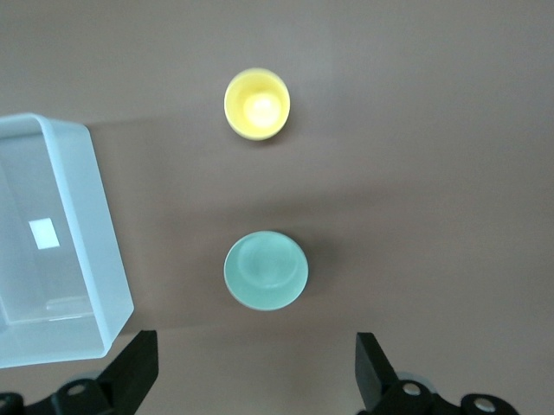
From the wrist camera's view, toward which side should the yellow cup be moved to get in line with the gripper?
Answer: right
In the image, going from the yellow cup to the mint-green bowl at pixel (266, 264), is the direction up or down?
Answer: down
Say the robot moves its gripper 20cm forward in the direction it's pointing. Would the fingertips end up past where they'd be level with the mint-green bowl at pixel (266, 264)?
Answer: no
